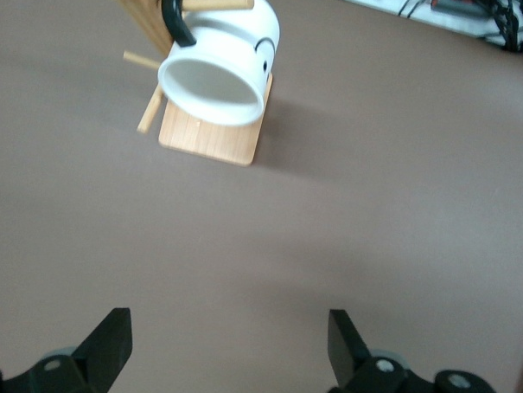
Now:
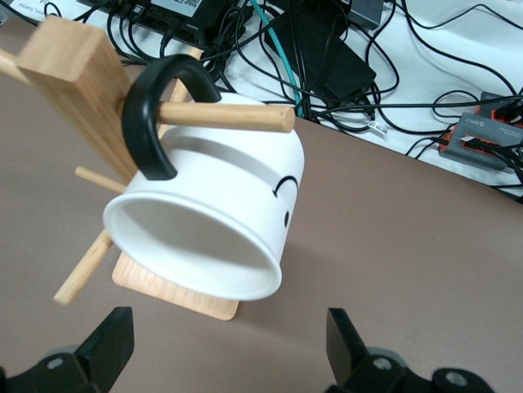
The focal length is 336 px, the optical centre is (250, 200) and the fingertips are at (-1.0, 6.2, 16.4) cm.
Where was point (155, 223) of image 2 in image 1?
[187, 79]
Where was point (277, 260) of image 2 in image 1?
[262, 94]
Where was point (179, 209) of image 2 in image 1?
[201, 68]
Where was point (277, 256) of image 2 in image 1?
[262, 91]
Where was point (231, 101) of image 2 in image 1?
out of view
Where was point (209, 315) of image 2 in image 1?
[233, 161]
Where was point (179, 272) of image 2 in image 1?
[205, 111]
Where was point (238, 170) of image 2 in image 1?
[232, 36]
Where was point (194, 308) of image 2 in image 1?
[221, 157]
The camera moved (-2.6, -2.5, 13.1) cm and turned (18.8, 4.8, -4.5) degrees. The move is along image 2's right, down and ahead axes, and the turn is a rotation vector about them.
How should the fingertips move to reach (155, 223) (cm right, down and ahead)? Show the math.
Match in image 1: (187, 79)
Lens distortion: small
With the camera's turn undone = (187, 79) rotated by (-18.8, -4.8, 4.5) degrees = (167, 188)
Shift in y = 188 − 223 = -35 px
Pixels from centre = 188 − 200 = -12 px
Depth = (focal length × move down − pixels from centre × move ahead) ÷ shift = (336 × (-2.5) − (-12) × 13.1) ÷ (-35) = (-840 − (-157.2)) ÷ (-35) = -682.8 ÷ (-35) = 19.5 cm
Right of the camera = (x − centre x) × depth ÷ focal length = (155 − 250) × 19.5 ÷ 336 = -5.5 cm
Down from the camera = (y − centre y) × depth ÷ focal length = (223 − 200) × 19.5 ÷ 336 = 1.3 cm
Offset = (right, down, depth) − fingertips = (-5.5, 1.3, 19.5) − (-1.0, 6.2, 16.4) = (-4.5, -4.9, 3.1) cm
Is that point where the fingertips would close? no
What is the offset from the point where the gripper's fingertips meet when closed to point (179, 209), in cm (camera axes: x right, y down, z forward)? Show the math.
Match in image 1: (201, 68)
Lens distortion: small
With the camera's turn undone = (201, 68) rotated by (-18.8, -4.8, 4.5) degrees = (182, 179)
Shift in y = 179 − 209 = -30 px
Pixels from centre = 179 − 200 = -21 px
Depth = (focal length × move down − pixels from centre × move ahead) ÷ shift = (336 × (-2.5) − (-21) × 13.1) ÷ (-30) = (-840 − (-275.1)) ÷ (-30) = -564.9 ÷ (-30) = 18.8 cm
Right of the camera = (x − centre x) × depth ÷ focal length = (179 − 250) × 18.8 ÷ 336 = -4.0 cm
Down from the camera = (y − centre y) × depth ÷ focal length = (209 − 200) × 18.8 ÷ 336 = 0.5 cm
Offset = (right, down, depth) − fingertips = (-4.0, 0.5, 18.8) − (-1.0, 6.2, 16.4) = (-3.0, -5.7, 2.4) cm
Is that point where the fingertips would close? no
